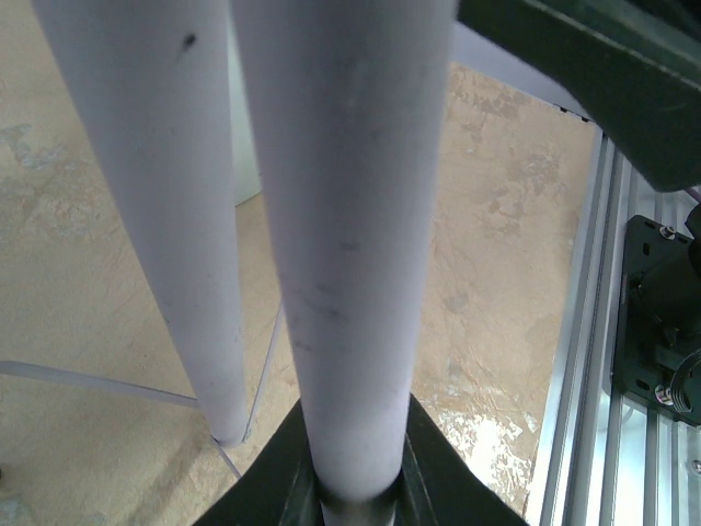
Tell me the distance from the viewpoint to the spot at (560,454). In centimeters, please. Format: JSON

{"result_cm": 29.7}

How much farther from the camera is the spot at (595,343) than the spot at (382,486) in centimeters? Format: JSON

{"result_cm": 28.3}

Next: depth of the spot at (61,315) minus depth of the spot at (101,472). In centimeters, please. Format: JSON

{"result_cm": 4.0}

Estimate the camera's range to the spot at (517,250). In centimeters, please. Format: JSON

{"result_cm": 38.6}

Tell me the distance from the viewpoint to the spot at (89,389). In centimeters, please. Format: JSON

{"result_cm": 25.9}

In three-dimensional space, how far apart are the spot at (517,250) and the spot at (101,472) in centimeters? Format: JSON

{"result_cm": 35.1}

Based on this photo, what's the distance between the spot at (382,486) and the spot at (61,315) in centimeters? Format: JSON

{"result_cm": 28.8}

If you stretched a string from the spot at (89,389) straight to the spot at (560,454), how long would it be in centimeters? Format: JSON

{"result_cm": 31.4}

